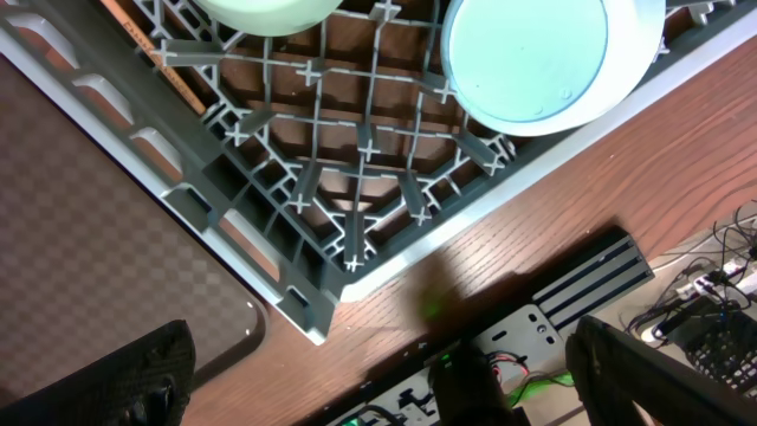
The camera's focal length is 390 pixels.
Right now, the light-blue bowl at <532, 59> is 0.178 meters from the gripper tips.
